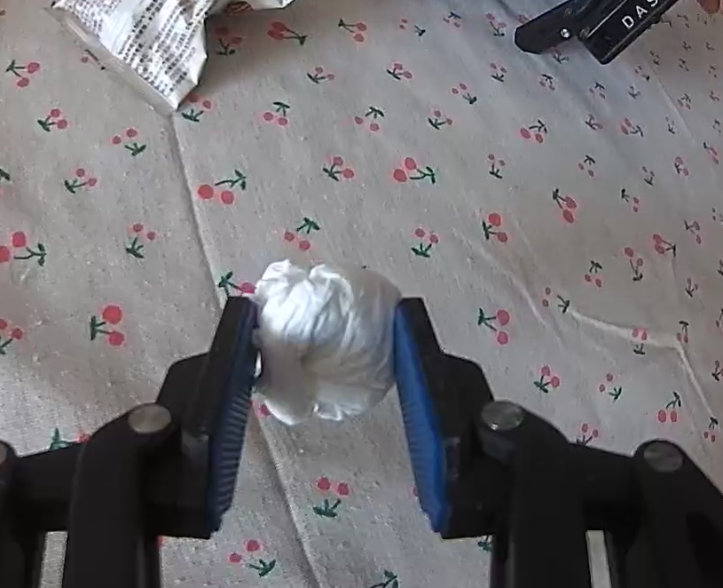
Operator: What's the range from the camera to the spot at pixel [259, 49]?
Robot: Approximately 215 mm
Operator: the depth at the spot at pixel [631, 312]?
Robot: Approximately 230 mm
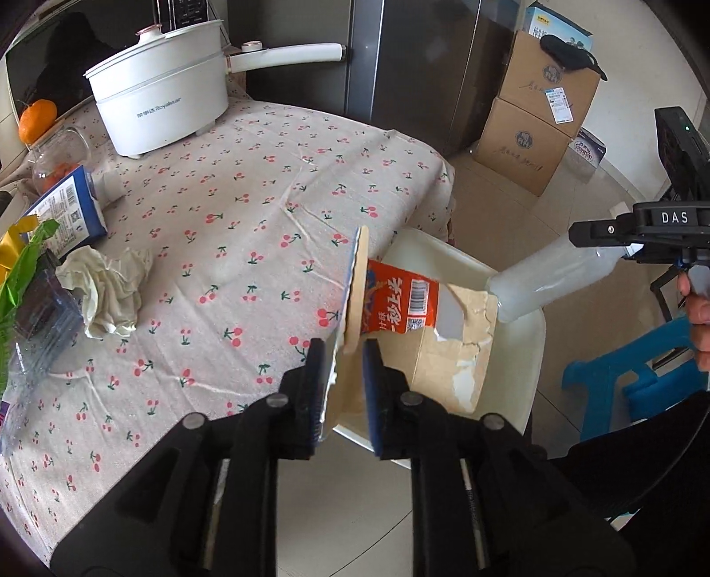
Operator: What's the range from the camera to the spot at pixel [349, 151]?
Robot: Approximately 278 mm
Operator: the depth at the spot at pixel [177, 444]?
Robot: Approximately 54 mm
